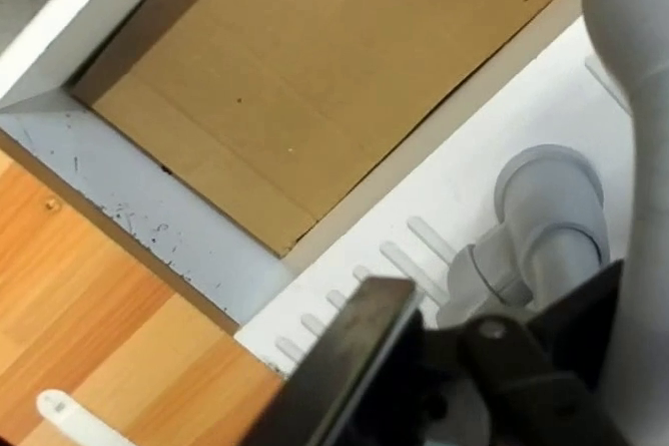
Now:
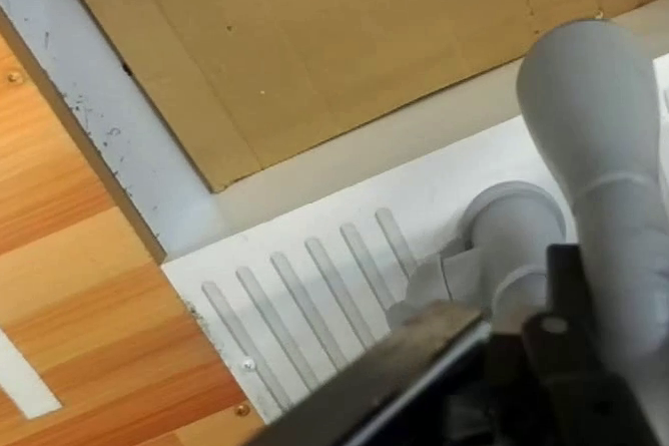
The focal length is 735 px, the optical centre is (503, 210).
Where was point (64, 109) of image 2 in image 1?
[104, 219]
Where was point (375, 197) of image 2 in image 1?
[402, 210]
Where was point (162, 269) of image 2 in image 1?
[236, 338]
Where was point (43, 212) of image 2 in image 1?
[118, 318]
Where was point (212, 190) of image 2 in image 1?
[279, 256]
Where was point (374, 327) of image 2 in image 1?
hidden
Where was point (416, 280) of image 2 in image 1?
[451, 274]
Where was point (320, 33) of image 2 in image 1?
[322, 76]
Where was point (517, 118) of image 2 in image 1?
[509, 84]
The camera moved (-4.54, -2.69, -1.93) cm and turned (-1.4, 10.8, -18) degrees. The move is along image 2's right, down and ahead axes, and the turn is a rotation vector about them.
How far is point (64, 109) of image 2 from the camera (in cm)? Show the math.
Match in image 1: (104, 219)
Lens distortion: small
Corrected for the turn = (104, 219) rotated by (1.4, -10.8, 18) degrees = (-74, 37)
Disparity in x = -74 − 64 = -138 px
Pixels from centre = -74 − 503 = -577 px
Depth = (focal length × move right − pixels from centre × move ahead) ÷ disparity = (735 × (-4.54) − (-577) × (-1.93)) ÷ (-138) = (-3336.9 − 1113.61) ÷ (-138) = -4450.51 ÷ (-138) = 32.3 cm
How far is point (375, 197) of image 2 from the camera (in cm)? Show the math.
Match in image 1: (402, 210)
Lens distortion: small
Corrected for the turn = (402, 210) rotated by (1.4, -10.8, 18) degrees = (266, 137)
Disparity in x = 266 − 375 = -109 px
Pixels from centre = 266 − 503 = -237 px
Depth = (focal length × move right − pixels from centre × move ahead) ÷ disparity = (735 × (-4.54) − (-237) × (-1.93)) ÷ (-109) = (-3336.9 − 457.41) ÷ (-109) = -3794.31 ÷ (-109) = 34.8 cm
